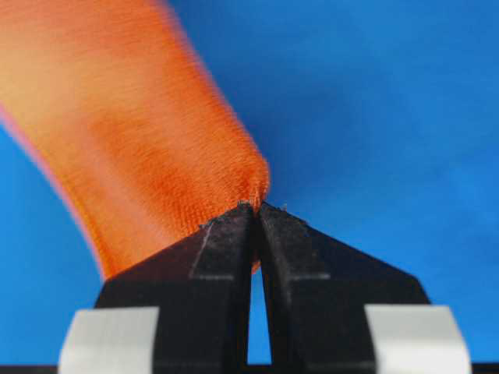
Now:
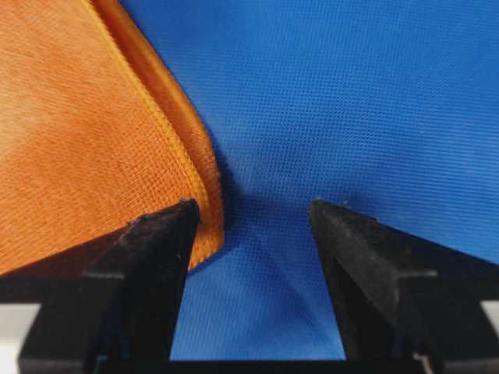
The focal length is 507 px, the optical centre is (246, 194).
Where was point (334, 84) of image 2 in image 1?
out of view
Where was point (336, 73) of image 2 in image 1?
out of view
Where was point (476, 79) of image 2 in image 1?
out of view
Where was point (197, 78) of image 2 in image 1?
out of view
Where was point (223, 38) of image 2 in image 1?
out of view
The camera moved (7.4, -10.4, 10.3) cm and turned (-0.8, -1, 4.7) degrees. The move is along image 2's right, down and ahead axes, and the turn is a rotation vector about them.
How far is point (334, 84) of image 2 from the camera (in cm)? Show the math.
In image 1: out of view, so can't triangulate
Depth by eye ~ 20.3 cm
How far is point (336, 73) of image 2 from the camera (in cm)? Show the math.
In image 1: out of view, so can't triangulate
Depth by eye ~ 20.4 cm
